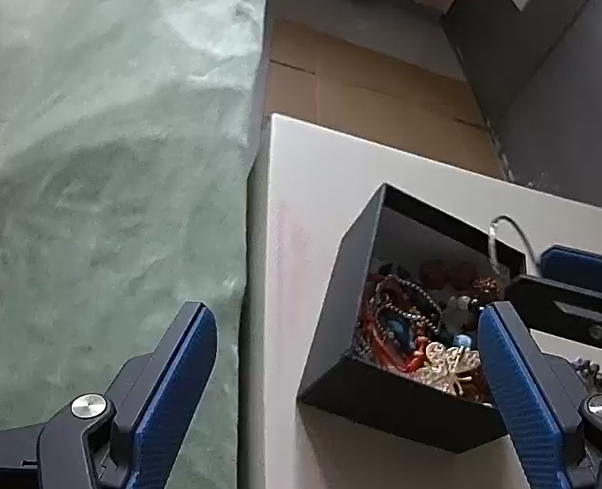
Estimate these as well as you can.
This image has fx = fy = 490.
1. The spot at pixel <280, 86>: more than 50 centimeters from the lens or not?
yes
2. Which is the more faraway one, the spot at pixel <9, 19> or the spot at pixel <593, 312>?
the spot at pixel <9, 19>
3. What's the depth to the spot at pixel <455, 280>? I need it in cm.
roughly 27.6 centimeters
4. Which is nearer to us in this shot, the spot at pixel <116, 162> or the spot at pixel <373, 461>?
the spot at pixel <373, 461>
5. How far off is the spot at pixel <126, 401> from whoever took this picture? I need it in cm.
roughly 8.3 centimeters
6. Quick check: how far is the spot at pixel <9, 19> from the spot at pixel <373, 461>? I need it in cm.
roughly 40.3 centimeters
